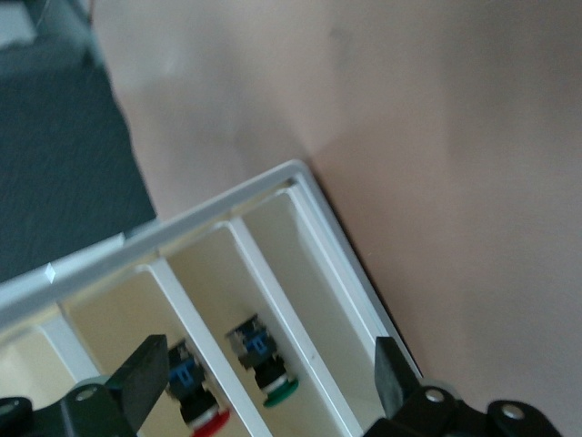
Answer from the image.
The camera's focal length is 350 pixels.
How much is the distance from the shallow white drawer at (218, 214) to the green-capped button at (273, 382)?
About 16.7 cm.
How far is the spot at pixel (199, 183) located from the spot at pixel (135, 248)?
About 29.1 cm.
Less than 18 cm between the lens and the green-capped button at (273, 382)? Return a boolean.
False
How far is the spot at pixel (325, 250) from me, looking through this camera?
About 32.1 cm.
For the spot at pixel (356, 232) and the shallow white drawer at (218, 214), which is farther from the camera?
The spot at pixel (356, 232).
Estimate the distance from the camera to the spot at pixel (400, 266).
About 29.8 cm.
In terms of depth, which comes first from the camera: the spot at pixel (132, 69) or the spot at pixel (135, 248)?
The spot at pixel (135, 248).
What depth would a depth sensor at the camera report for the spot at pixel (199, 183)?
About 50.7 cm.
